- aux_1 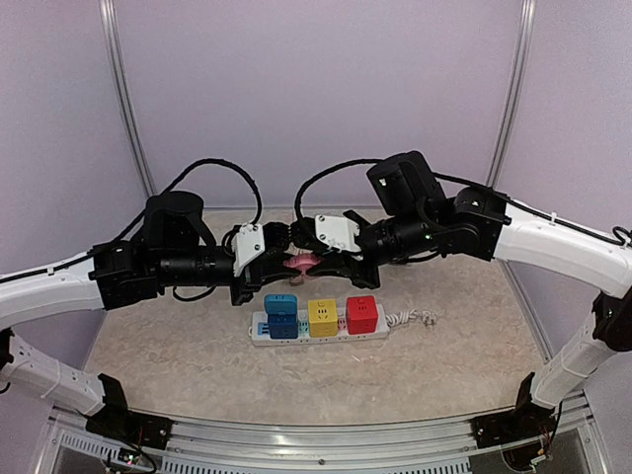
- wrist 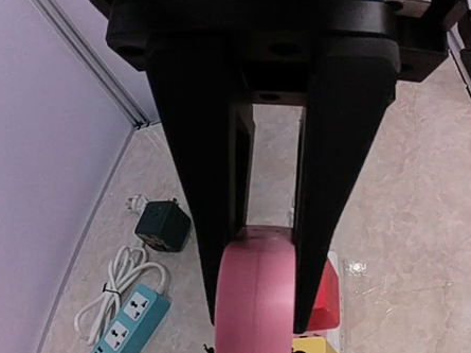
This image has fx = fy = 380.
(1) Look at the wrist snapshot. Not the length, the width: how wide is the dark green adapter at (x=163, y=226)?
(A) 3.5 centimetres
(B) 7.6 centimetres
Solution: B
